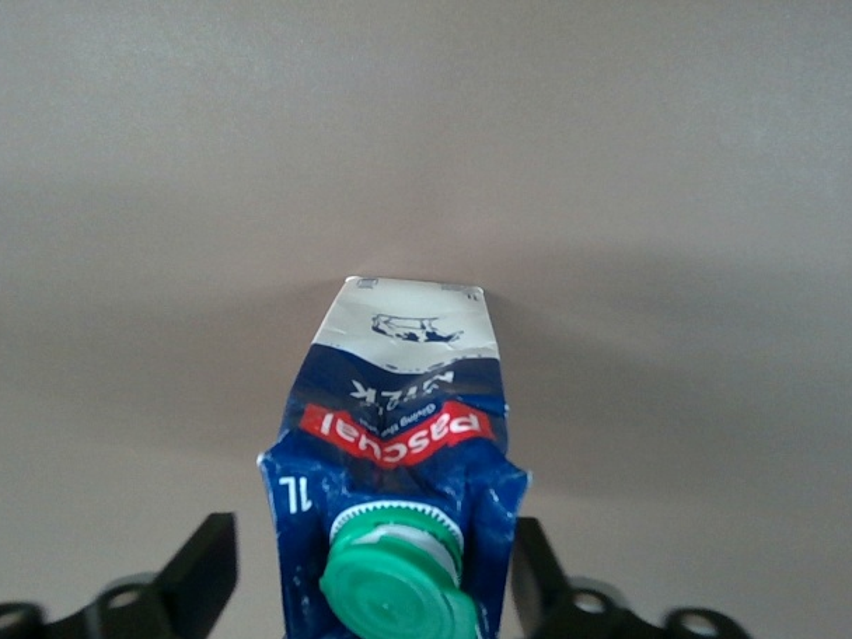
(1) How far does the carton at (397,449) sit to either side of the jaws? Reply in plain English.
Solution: 6 mm right, more or less.
